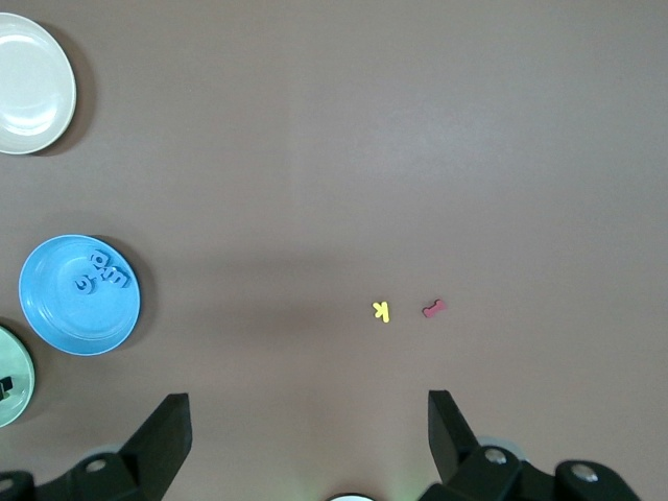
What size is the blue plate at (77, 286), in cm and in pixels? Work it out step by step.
Physical span ≈ 19.0 cm
Edges: (19, 295), (139, 295)
Span in the image = 139 - 19 = 120 px
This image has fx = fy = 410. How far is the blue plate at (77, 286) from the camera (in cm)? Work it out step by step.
Distance = focal length * physical span / span in the image = 410 * 19.0 / 120 = 64.9 cm
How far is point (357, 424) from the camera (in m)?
0.674
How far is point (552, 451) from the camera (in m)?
0.663
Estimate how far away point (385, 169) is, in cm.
60.8
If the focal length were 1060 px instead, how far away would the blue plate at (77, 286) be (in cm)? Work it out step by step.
Distance = focal length * physical span / span in the image = 1060 * 19.0 / 120 = 167.8 cm
